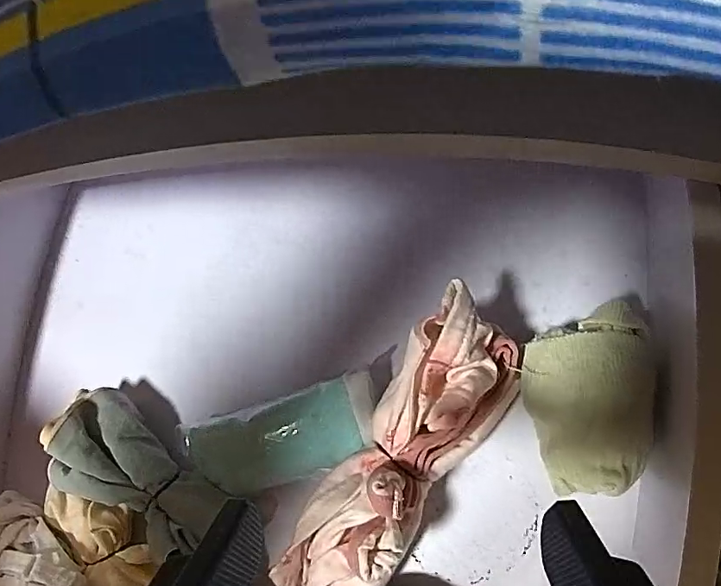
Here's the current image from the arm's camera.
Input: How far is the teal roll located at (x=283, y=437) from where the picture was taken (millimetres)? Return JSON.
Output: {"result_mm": 241}
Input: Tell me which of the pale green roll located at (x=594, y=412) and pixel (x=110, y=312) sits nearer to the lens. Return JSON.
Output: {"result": "pale green roll located at (x=594, y=412)"}
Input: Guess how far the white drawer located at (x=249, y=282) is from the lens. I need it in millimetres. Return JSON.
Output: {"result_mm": 294}
